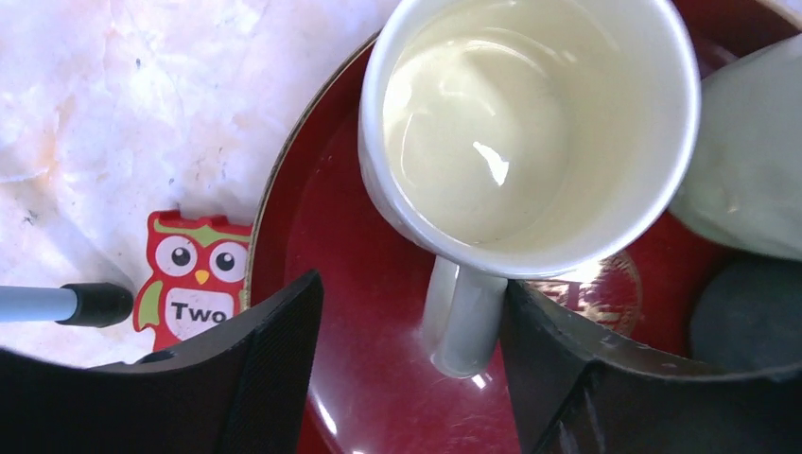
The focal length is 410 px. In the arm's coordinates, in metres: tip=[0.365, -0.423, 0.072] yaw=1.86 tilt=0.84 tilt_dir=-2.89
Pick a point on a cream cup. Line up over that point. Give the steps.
Cream cup: at (492, 123)
Where the gripper would land: (403, 264)
Offset right in the image: about 0.029 m
Offset up in the image: about 0.056 m
Image right, in the arm's axes = (cos(yaw), sin(yaw)) = (cos(1.86), sin(1.86)) = (-0.285, 0.958)
Image up, in the arm's axes = (-sin(yaw), cos(yaw)) = (-0.958, -0.285)
Move = offset right * image right + offset up * image up = 0.029 * (-0.285, 0.958) + 0.056 * (-0.958, -0.285) = (-0.062, 0.012) m
Goal = tip + move = (0.365, -0.423) + (-0.062, 0.012) = (0.303, -0.411) m
Distance to move = sqrt((-0.062)^2 + 0.012^2) = 0.063 m
Already lined up (within 0.02 m)? 0.063 >= 0.02, so no
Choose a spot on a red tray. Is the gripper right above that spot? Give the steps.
Red tray: at (350, 285)
Where the gripper would land: (403, 264)
Offset right in the image: about -0.026 m
Offset up in the image: about -0.010 m
Image right, in the arm's axes = (cos(yaw), sin(yaw)) = (cos(1.86), sin(1.86)) = (-0.285, 0.958)
Image up, in the arm's axes = (-sin(yaw), cos(yaw)) = (-0.958, -0.285)
Move = offset right * image right + offset up * image up = -0.026 * (-0.285, 0.958) + (-0.010) * (-0.958, -0.285) = (0.017, -0.022) m
Goal = tip + move = (0.365, -0.423) + (0.017, -0.022) = (0.382, -0.445) m
Distance to move = sqrt(0.017^2 + (-0.022)^2) = 0.028 m
Lined up (within 0.02 m)? 0.028 >= 0.02, so no
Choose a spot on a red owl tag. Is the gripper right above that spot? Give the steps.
Red owl tag: at (194, 274)
Where the gripper would land: (403, 264)
Offset right in the image: about -0.092 m
Offset up in the image: about -0.003 m
Image right, in the arm's axes = (cos(yaw), sin(yaw)) = (cos(1.86), sin(1.86)) = (-0.285, 0.958)
Image up, in the arm's axes = (-sin(yaw), cos(yaw)) = (-0.958, -0.285)
Move = offset right * image right + offset up * image up = -0.092 * (-0.285, 0.958) + (-0.003) * (-0.958, -0.285) = (0.029, -0.087) m
Goal = tip + move = (0.365, -0.423) + (0.029, -0.087) = (0.394, -0.510) m
Distance to move = sqrt(0.029^2 + (-0.087)^2) = 0.092 m
Lined up (within 0.02 m)? 0.092 >= 0.02, so no
